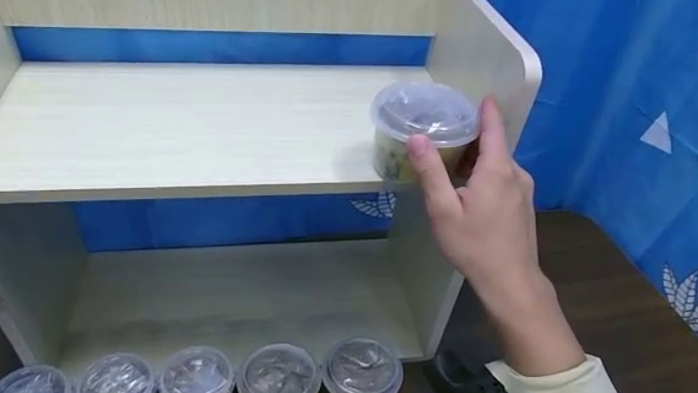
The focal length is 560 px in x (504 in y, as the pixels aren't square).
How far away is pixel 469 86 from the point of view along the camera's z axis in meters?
0.470

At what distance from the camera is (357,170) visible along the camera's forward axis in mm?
439

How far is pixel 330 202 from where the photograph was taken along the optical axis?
2.427ft

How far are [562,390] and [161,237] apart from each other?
0.511 m

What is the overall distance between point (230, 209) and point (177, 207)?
64mm

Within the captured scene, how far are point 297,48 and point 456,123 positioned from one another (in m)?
0.231

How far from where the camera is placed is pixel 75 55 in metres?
0.522

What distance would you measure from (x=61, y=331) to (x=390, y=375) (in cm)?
34.9

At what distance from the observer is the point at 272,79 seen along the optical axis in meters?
0.557

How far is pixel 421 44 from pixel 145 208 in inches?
14.90

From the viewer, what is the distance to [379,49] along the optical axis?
577 millimetres

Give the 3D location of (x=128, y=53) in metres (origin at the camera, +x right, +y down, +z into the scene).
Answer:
(-0.206, -0.148, 0.529)

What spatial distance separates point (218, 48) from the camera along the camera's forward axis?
546 millimetres

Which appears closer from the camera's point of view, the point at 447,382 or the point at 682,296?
the point at 447,382

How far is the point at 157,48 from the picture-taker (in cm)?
53.1

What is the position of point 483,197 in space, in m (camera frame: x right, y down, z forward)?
(0.084, 0.001, 0.353)

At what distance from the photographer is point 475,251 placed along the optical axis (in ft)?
1.147

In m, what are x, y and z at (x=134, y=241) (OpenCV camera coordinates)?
(-0.260, 0.061, 0.684)

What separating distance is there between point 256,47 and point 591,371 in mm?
424
